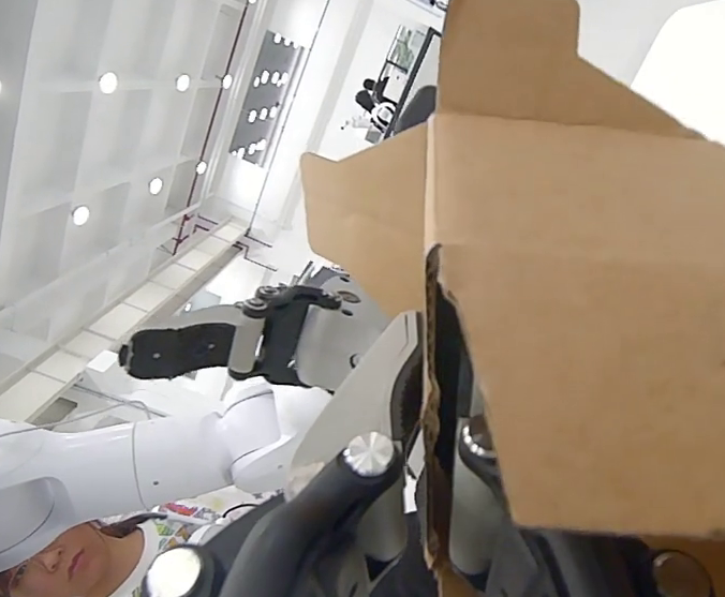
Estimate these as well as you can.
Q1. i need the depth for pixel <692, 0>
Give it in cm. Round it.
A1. 178 cm.

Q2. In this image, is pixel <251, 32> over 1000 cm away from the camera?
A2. No.

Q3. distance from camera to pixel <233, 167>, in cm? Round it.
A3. 722 cm.

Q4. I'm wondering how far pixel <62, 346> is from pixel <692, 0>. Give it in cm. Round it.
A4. 654 cm.

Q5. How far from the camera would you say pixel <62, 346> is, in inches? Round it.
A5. 240 in.

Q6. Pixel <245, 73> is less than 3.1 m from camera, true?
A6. No.

